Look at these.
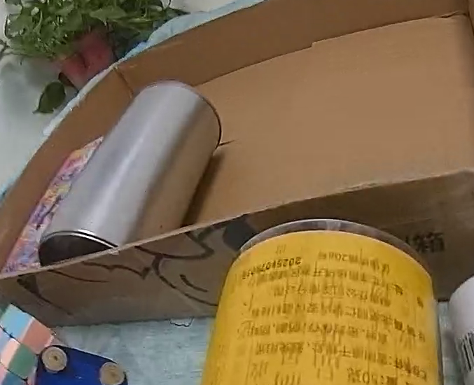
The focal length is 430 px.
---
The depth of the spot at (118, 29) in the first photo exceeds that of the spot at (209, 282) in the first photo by 77.8 cm.
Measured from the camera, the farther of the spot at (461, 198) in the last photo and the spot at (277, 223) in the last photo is the spot at (277, 223) in the last photo.
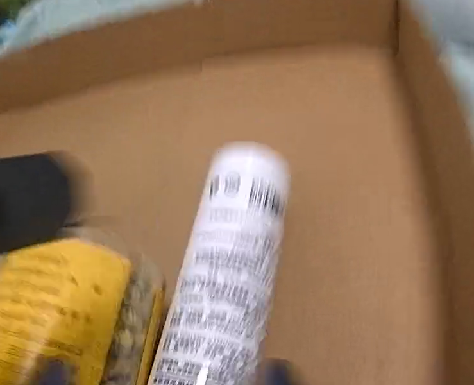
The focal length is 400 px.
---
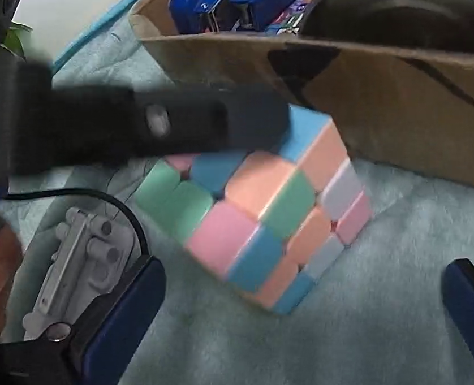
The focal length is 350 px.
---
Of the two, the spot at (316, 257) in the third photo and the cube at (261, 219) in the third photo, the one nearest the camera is the cube at (261, 219) in the third photo.
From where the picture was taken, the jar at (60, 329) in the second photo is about 12.2 cm away.
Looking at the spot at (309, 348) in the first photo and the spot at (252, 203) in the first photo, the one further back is the spot at (252, 203) in the first photo.
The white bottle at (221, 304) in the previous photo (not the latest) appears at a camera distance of 14.8 cm.
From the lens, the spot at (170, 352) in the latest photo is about 15.6 cm away.
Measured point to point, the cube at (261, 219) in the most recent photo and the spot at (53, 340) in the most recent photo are 6.6 cm apart.
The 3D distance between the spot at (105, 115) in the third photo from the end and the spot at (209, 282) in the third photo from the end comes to 42.0 cm.
